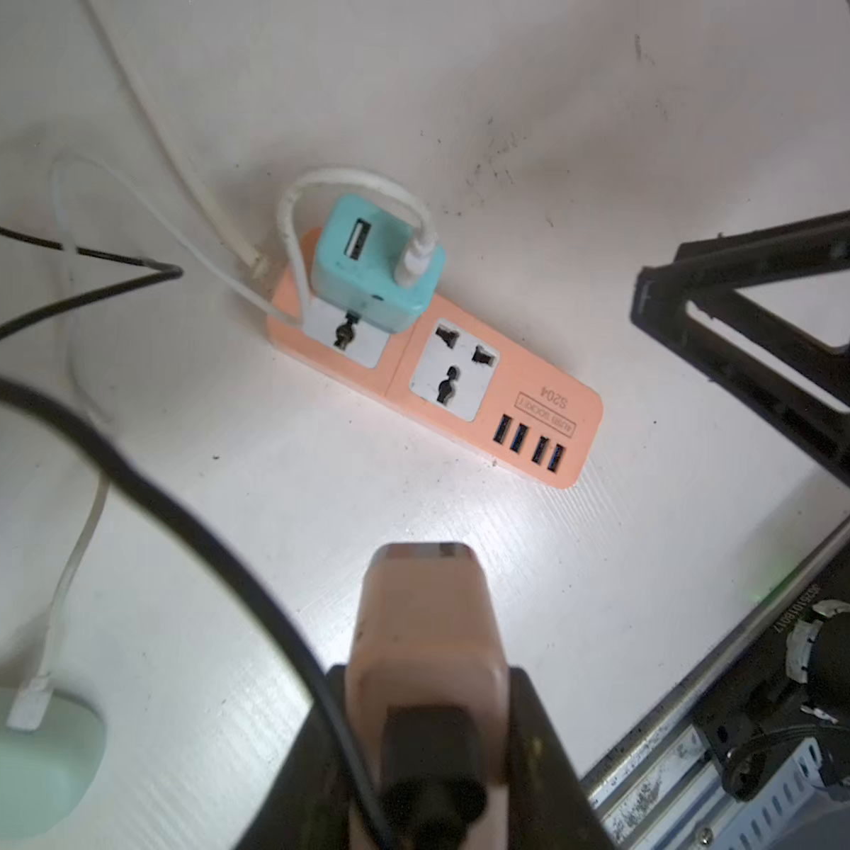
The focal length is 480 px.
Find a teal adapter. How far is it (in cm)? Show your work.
Position in the image: (363, 240)
Edges: (320, 237), (432, 294)
Size in the image = √((432 - 320)² + (294 - 237)²) = 126 px
True size ≈ 3.9 cm
Distance = focal length × true size / size in the image = 480 × 3.9 / 126 = 14.9 cm
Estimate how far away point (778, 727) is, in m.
0.295
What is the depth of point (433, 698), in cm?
7.2
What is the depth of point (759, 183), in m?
0.292
